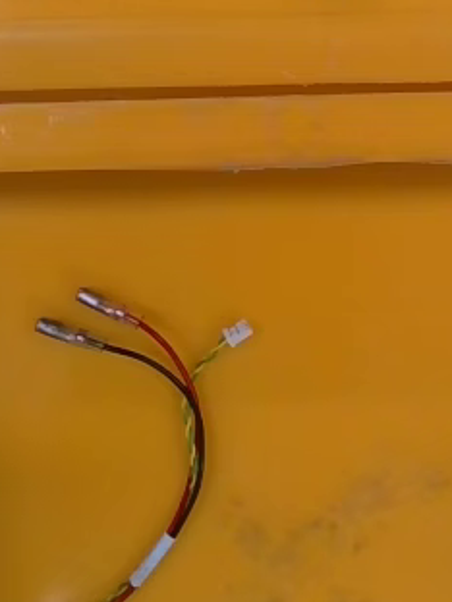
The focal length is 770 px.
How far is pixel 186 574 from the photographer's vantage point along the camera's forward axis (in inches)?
10.71

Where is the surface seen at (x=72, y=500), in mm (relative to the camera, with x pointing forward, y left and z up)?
(269, 52, -69)

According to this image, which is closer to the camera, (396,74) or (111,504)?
(396,74)

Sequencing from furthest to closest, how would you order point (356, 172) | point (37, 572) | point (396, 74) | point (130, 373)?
point (37, 572), point (130, 373), point (356, 172), point (396, 74)

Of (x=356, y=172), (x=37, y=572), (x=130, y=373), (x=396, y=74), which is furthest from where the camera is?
(x=37, y=572)

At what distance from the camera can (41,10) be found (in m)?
0.23

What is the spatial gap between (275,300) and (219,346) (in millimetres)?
24

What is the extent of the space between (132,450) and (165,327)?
0.04 meters

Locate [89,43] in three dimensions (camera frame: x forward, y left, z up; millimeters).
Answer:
(167, 29, 56)

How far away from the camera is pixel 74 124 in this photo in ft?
0.56

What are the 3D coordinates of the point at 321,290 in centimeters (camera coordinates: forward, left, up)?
(24.2, -3.1, 0.3)

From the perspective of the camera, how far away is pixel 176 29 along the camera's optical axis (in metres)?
0.17

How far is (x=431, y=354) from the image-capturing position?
24.4 centimetres

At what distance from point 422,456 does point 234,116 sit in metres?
0.14

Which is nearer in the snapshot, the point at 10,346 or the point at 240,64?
the point at 240,64

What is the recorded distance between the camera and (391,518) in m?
0.26

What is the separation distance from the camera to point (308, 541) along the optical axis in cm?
26.5

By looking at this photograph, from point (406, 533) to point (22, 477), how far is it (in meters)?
0.13

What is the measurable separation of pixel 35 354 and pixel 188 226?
6.6 centimetres

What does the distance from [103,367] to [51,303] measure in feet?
0.09

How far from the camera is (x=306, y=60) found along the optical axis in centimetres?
16.3

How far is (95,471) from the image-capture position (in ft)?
0.87

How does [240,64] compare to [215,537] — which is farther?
[215,537]
